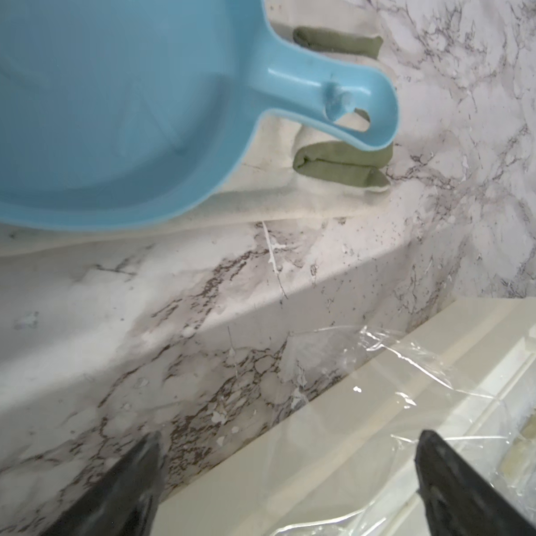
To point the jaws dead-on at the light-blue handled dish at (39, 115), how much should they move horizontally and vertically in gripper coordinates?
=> left: 91 millimetres / up: 87 millimetres
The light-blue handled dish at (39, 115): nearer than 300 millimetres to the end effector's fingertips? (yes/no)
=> yes
